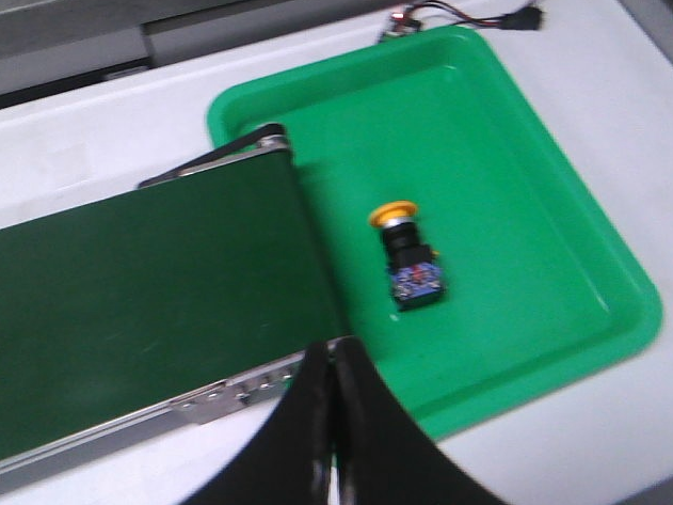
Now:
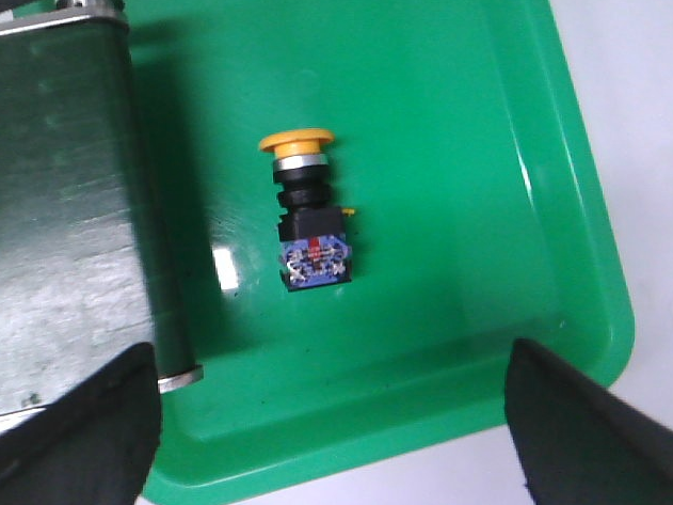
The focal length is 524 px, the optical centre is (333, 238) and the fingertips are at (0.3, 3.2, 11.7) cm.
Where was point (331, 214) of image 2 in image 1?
[423, 250]
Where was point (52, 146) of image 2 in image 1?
[262, 215]
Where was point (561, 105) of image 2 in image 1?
[564, 173]
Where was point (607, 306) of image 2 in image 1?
[638, 289]
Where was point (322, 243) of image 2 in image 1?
[421, 268]
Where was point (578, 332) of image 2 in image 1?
[622, 310]
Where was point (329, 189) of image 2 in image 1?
[418, 239]
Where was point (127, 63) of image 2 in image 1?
[293, 173]
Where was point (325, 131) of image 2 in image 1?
[410, 202]
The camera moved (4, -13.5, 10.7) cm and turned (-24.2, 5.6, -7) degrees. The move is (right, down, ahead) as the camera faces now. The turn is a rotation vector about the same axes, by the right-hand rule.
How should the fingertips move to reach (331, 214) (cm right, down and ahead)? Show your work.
Same point in image 1: (423, 250)
Lens distortion: small
Corrected for the turn = (423, 250) rotated by (24.2, -5.6, 7) degrees = (387, 27)
Shift in y = 27 − 214 = -187 px
Pixels from centre = 27 − 238 = -211 px
Depth = (focal length × move down − pixels from centre × move ahead) / shift = (524 × (-13.5) − (-211) × 10.7) / (-187) = (-7074 − (-2257.7)) / (-187) = -4816.3 / (-187) = 25.8 cm
Right of the camera = (x − centre x) × depth / focal length = (331 − 333) × 25.8 / 524 = -0.1 cm
Down from the camera = (y − centre y) × depth / focal length = (214 − 238) × 25.8 / 524 = -1.2 cm
From the fingertips = (right, down, depth) − fingertips = (-0.1, -1.2, 25.8) − (0.3, 3.2, 11.7) = (-0.4, -4.4, 14.1) cm
Between the fingers? no
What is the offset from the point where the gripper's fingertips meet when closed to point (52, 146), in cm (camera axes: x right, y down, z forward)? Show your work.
Same point in image 1: (262, 215)
Lens distortion: small
Corrected for the turn = (262, 215) rotated by (24.2, -5.6, 7) degrees = (215, -42)
Shift in y = -42 − 146 = -188 px
Pixels from centre = -42 − 238 = -280 px
Depth = (focal length × move down − pixels from centre × move ahead) / shift = (524 × (-13.5) − (-280) × 10.7) / (-188) = (-7074 − (-2996)) / (-188) = -4078 / (-188) = 21.7 cm
Right of the camera ≈ -11.5 cm
Down from the camera ≈ -3.7 cm
From the fingertips = (right, down, depth) − fingertips = (-11.5, -3.7, 21.7) − (0.3, 3.2, 11.7) = (-11.8, -6.9, 10.0) cm
Between the fingers? no
